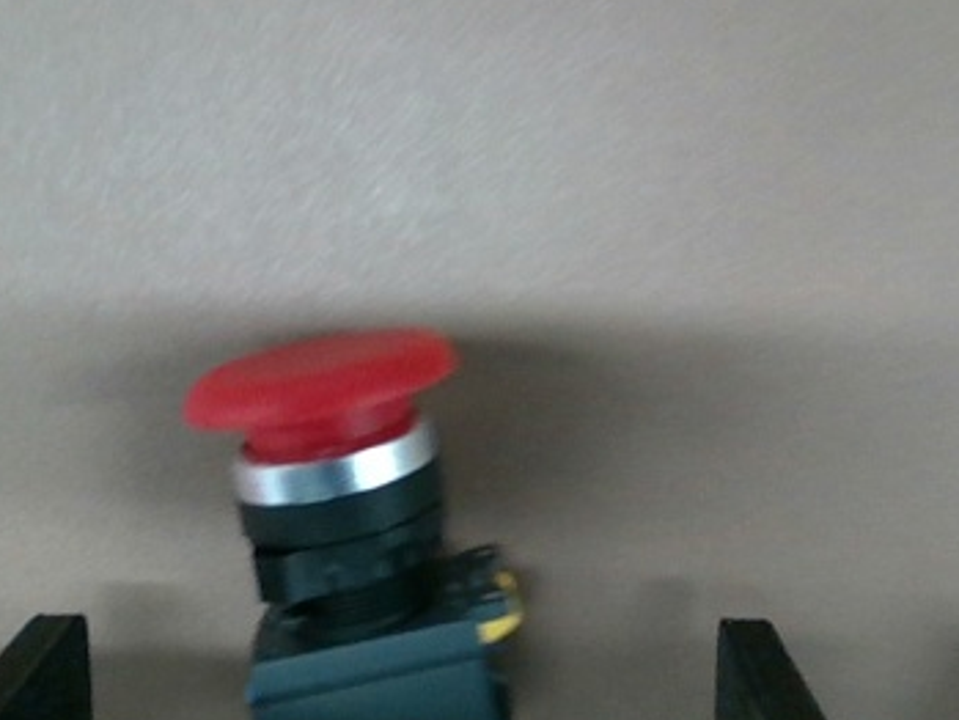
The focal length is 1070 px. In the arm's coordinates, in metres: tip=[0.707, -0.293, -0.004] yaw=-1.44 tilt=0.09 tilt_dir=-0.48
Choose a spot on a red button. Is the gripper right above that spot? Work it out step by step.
Red button: at (328, 507)
Spot straight below the gripper: (406, 642)
Error right in the image ≈ -0.009 m
Error up in the image ≈ 0.027 m
Image right, in the arm's axes = (cos(yaw), sin(yaw)) = (cos(-1.44), sin(-1.44)) = (0.130, -0.991)
Image up, in the arm's axes = (-sin(yaw), cos(yaw)) = (0.991, 0.130)
Move = error right × image right + error up × image up = -0.009 × (0.130, -0.991) + 0.027 × (0.991, 0.130) = (0.026, 0.012) m
Goal = tip + move = (0.707, -0.293) + (0.026, 0.012) = (0.733, -0.281) m
Distance to move = √(0.026² + 0.012²) = 0.029 m
Lined up (within 0.02 m)? 0.029 ≥ 0.02, so no
